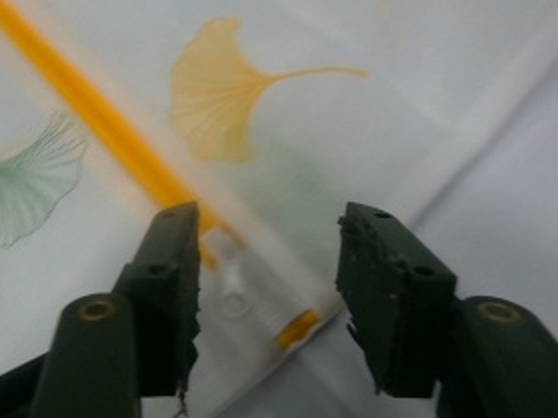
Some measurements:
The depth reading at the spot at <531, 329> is 7 cm.
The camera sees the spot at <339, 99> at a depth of 15 cm.
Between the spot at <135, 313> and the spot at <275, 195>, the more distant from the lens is the spot at <275, 195>.
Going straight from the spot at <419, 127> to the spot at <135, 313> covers 11 cm.
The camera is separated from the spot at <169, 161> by 14 cm.
